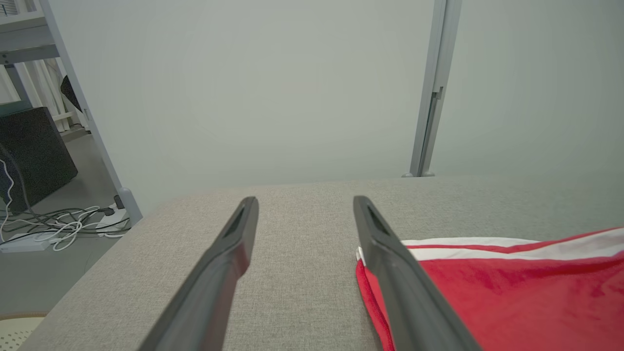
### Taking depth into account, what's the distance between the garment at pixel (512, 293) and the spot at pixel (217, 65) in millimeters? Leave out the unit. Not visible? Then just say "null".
729

